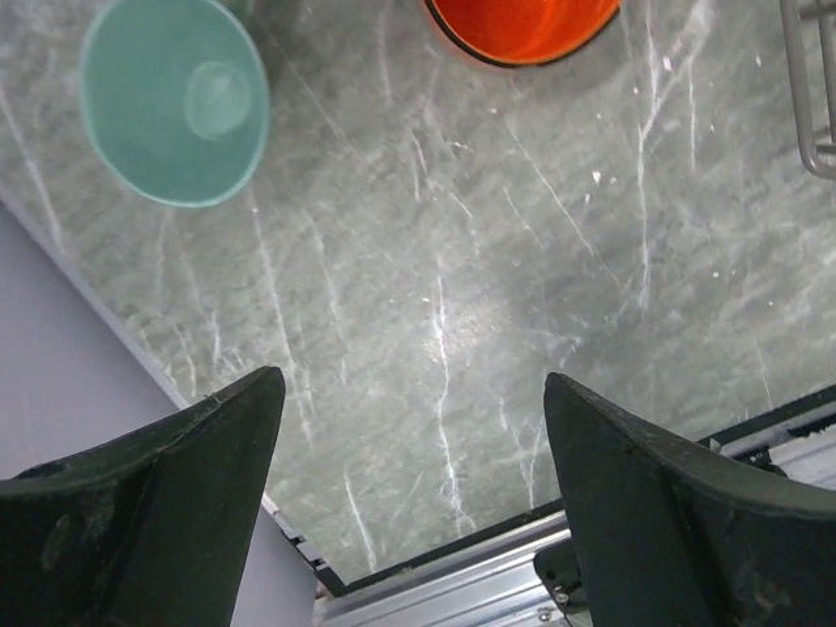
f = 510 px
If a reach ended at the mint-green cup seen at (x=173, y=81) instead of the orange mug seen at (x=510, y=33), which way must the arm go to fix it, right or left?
right
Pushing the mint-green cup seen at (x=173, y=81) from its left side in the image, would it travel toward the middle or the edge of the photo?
the middle
